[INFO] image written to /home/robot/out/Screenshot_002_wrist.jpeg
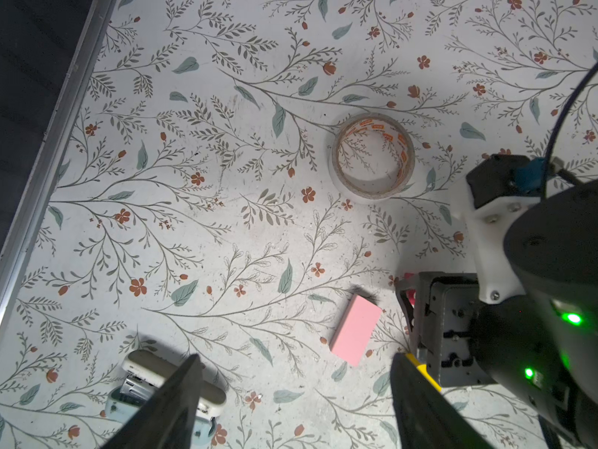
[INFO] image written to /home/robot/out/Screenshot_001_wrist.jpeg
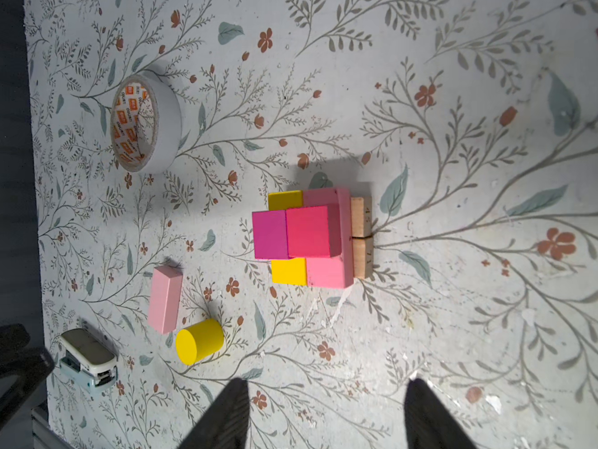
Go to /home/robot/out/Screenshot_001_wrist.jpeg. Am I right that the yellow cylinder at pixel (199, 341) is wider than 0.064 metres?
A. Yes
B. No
B

